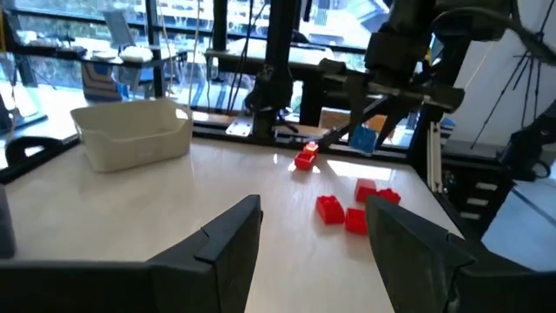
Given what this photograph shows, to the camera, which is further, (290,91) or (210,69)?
(210,69)

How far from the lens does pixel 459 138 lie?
10.680 feet

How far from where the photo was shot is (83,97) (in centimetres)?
338.5

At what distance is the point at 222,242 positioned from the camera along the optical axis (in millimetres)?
69

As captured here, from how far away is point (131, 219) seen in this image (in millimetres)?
393

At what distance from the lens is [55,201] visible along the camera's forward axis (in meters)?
0.41

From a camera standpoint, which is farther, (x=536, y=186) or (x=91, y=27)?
(x=91, y=27)

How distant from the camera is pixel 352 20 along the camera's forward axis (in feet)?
10.37

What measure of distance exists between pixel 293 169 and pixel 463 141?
11.242 ft

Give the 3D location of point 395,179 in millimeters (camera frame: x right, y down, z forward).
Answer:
(239, 41, 582)

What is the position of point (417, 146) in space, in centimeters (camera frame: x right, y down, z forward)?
(30.7, -3.0, 62.9)

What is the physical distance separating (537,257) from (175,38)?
3.76 m

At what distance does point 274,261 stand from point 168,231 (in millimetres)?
150

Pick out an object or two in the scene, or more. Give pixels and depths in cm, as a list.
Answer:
- blue block (363,138): 35.8 cm

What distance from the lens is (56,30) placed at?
3218 millimetres

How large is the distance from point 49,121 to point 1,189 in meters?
3.13

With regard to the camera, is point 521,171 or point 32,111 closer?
point 521,171

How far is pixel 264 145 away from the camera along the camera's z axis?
0.66 meters
